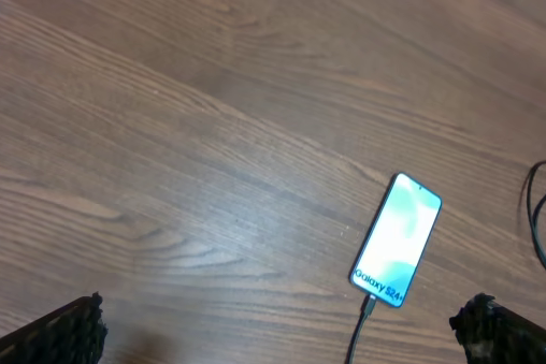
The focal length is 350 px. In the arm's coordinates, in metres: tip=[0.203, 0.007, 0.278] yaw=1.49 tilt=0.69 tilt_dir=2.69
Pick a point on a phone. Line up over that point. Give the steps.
Phone: pixel (397, 241)
Going straight down, the gripper lands at: (190, 273)
Error right in the picture ≈ 0.248 m
Error up in the picture ≈ 0.038 m
Picture right, in the arm's axes = (cos(yaw), sin(yaw)) = (cos(1.49), sin(1.49)) = (0.081, 0.997)
Picture up, in the arm's axes = (-sin(yaw), cos(yaw)) = (-0.997, 0.081)
Move = error right · picture right + error up · picture up = 0.248 · (0.081, 0.997) + 0.038 · (-0.997, 0.081) = (-0.018, 0.250) m
Goal = tip + move = (0.203, 0.007) + (-0.018, 0.250) = (0.185, 0.257) m
Length of the move = √((-0.018)² + 0.250²) = 0.251 m
Lined up before moving (within 0.02 m)? 0.251 ≥ 0.02, so no
